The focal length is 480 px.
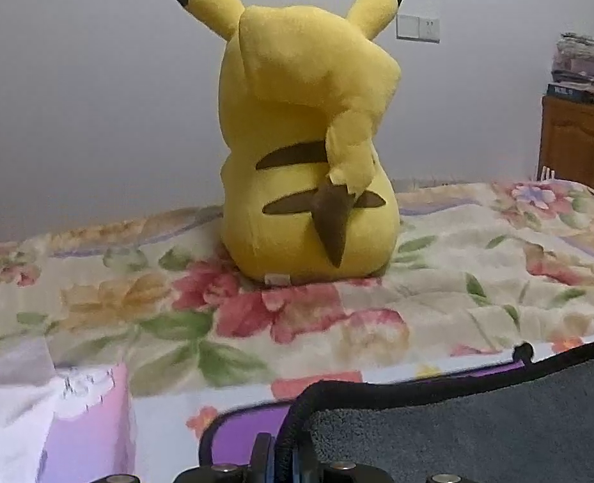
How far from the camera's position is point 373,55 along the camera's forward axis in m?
0.505

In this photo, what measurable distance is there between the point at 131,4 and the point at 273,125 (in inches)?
40.75

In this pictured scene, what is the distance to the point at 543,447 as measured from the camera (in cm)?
17.8

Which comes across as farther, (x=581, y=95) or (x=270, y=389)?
(x=581, y=95)

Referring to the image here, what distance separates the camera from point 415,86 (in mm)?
1554

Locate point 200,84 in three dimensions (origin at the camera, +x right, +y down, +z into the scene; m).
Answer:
(-0.289, -0.493, 1.393)

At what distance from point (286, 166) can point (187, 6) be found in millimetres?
297

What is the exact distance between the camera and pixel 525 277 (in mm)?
595

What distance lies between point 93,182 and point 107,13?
0.538 metres

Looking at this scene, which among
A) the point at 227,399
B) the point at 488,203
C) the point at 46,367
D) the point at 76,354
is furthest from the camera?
the point at 488,203

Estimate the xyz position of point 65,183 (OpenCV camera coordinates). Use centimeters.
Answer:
(-72.5, -21.0, 138.1)

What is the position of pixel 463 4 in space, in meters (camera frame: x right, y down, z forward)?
(0.582, -0.871, 1.480)

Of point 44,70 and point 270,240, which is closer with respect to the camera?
point 270,240

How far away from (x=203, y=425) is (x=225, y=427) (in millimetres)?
18

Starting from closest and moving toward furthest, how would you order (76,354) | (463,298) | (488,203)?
(76,354) < (463,298) < (488,203)

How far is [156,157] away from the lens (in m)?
1.434

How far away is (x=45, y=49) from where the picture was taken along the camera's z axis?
122.6 cm

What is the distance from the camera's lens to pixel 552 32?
1565mm

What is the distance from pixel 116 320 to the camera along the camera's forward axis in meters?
0.503

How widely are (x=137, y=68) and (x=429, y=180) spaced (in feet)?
3.491

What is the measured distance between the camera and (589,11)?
1552 millimetres

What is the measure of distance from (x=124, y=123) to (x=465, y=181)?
1208mm

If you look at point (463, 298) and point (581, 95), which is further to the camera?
point (581, 95)
